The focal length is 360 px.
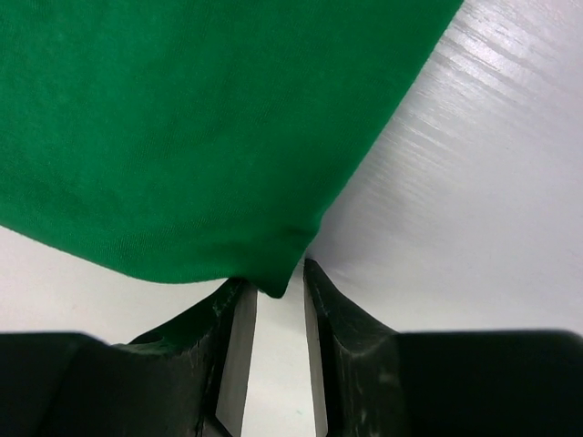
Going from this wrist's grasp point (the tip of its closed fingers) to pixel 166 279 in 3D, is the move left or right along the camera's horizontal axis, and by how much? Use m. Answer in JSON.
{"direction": "left", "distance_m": 0.044}

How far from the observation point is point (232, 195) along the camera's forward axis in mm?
117

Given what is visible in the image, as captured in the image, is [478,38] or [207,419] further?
[478,38]

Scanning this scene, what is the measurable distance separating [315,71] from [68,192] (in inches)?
3.62

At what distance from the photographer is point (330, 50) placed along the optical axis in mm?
93

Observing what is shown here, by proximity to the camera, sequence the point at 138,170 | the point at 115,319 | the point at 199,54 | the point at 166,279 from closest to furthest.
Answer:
the point at 199,54
the point at 138,170
the point at 166,279
the point at 115,319

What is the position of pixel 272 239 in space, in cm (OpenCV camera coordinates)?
(-0.7, 0.7, 12.7)

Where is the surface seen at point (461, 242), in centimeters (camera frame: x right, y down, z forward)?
(6.3, 0.8, 13.3)

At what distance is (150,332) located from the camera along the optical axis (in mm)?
79

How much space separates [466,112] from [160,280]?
0.402 ft

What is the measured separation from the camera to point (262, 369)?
0.663 feet

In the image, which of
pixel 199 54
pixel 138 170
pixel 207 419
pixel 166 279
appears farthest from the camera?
pixel 166 279

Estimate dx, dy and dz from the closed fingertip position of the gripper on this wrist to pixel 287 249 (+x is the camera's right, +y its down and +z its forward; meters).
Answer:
(0.003, -0.009, -0.019)

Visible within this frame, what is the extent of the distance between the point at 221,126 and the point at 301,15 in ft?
0.122

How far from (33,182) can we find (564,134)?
0.558 feet

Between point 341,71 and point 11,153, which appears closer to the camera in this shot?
point 341,71

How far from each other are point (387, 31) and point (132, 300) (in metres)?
0.171

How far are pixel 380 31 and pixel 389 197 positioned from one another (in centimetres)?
5.6

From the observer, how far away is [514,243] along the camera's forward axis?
130 millimetres

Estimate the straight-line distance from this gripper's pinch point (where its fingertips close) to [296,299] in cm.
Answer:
2.4

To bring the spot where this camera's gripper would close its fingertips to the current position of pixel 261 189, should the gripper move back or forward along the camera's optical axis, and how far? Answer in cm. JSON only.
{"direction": "back", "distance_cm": 3.4}

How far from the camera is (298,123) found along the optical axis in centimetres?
10.5

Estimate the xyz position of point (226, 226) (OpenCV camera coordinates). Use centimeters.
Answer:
(-2.3, 0.2, 12.2)

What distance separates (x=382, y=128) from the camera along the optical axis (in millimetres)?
109

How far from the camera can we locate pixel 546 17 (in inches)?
3.61

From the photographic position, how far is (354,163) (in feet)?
0.372

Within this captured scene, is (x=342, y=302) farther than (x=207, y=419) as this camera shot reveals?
Yes
